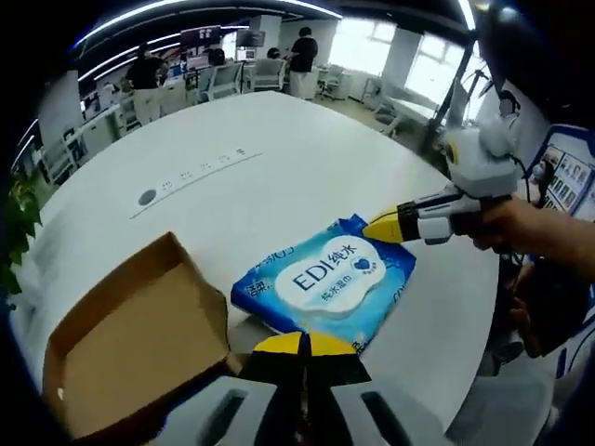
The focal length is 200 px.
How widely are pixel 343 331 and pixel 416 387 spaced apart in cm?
14.2

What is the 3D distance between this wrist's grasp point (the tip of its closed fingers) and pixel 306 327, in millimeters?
27

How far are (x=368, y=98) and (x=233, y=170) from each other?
4.471 metres

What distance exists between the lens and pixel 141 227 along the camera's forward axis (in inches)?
9.01

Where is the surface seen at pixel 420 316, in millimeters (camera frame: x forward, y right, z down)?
(214, 151, 99)

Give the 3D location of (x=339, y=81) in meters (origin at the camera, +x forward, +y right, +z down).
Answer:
(3.036, 0.692, -3.367)

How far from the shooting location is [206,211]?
0.865ft

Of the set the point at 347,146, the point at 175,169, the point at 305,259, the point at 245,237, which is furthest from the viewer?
the point at 347,146

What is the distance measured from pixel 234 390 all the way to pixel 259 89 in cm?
316.7

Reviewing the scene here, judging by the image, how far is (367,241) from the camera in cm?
21.2

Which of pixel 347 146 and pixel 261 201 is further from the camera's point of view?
pixel 347 146

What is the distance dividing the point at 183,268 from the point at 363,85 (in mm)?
4779

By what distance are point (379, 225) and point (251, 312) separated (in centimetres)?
15.1

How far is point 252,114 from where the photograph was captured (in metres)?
0.520

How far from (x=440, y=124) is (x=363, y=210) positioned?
0.665 metres

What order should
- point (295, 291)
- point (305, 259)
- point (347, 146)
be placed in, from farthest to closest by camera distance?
point (347, 146)
point (305, 259)
point (295, 291)

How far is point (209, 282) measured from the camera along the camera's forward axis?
205mm

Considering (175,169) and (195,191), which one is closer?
(195,191)

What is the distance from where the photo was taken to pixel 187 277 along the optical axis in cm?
17.4

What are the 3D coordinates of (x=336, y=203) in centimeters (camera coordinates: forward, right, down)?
(31.0, 4.7, -6.3)

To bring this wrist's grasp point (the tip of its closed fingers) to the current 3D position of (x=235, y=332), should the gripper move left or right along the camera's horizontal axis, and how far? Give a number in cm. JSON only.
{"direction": "left", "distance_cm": 7.1}

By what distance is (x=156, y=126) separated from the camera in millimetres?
458

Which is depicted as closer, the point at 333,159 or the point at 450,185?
the point at 450,185

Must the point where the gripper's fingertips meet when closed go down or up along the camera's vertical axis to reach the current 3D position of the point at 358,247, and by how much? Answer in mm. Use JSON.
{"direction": "up", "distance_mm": 44}

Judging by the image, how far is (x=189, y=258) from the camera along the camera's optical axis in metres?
0.129

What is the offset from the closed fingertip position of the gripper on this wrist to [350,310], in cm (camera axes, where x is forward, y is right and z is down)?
(3.2, 4.0, 0.8)

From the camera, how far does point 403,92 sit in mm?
2737
